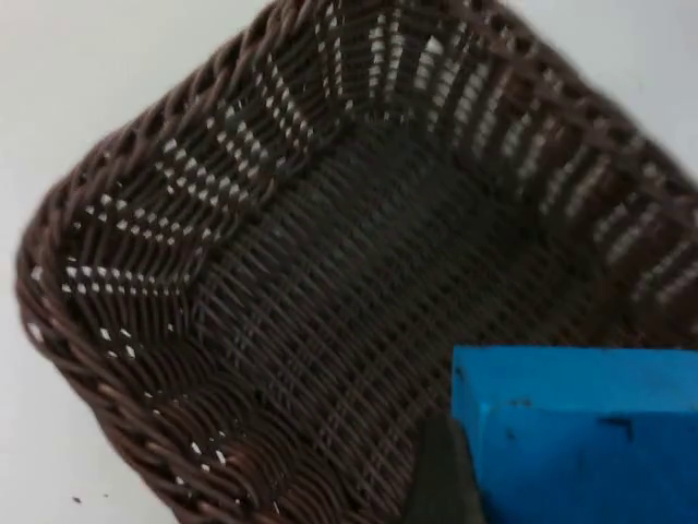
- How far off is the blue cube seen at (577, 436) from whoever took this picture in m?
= 0.093
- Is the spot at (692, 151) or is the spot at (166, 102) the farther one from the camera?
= spot at (692, 151)
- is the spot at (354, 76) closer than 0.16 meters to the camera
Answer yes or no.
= No.
